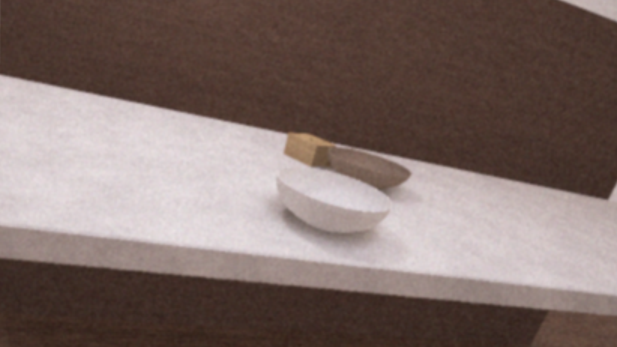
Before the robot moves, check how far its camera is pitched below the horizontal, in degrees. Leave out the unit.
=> 14
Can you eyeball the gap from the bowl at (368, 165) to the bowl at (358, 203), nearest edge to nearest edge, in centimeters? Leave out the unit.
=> 10
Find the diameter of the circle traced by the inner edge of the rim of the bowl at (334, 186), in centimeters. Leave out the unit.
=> 12
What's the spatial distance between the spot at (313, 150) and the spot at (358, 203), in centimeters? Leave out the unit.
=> 21
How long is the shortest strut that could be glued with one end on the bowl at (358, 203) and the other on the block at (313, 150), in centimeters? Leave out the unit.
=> 17
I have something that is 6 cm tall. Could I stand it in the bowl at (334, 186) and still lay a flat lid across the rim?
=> No.
